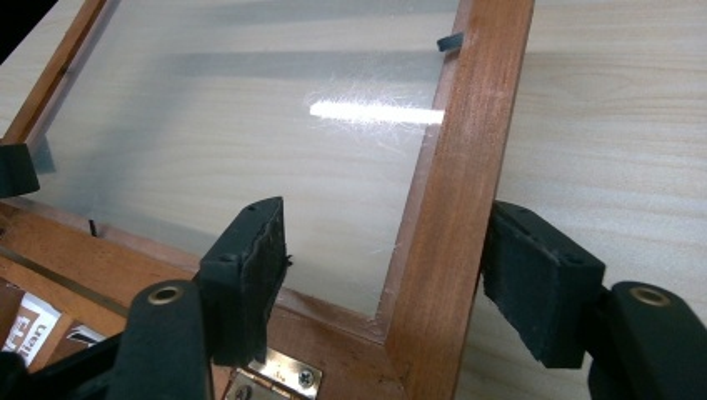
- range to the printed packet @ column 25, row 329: 5.9 in.
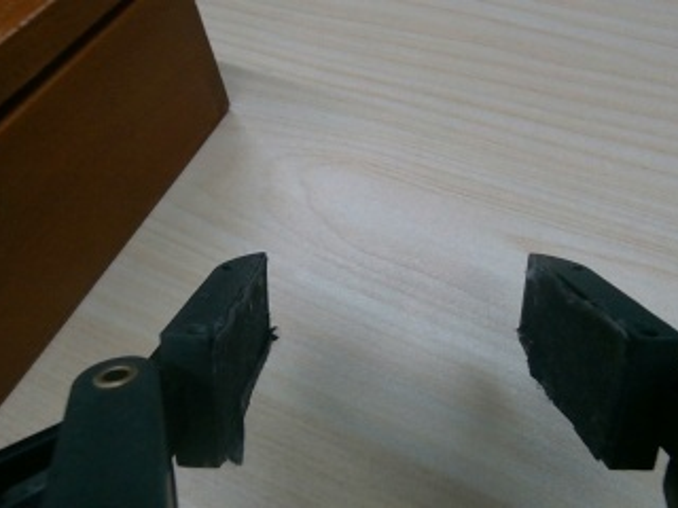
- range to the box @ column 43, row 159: 4.3 in.
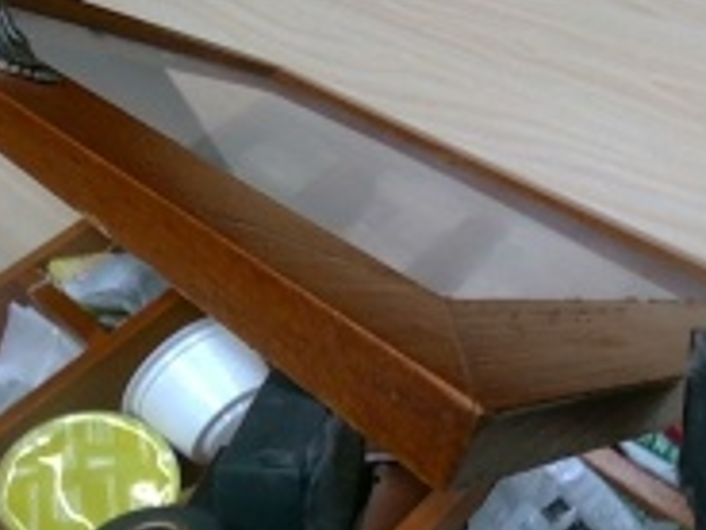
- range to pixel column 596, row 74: 16.6 in.
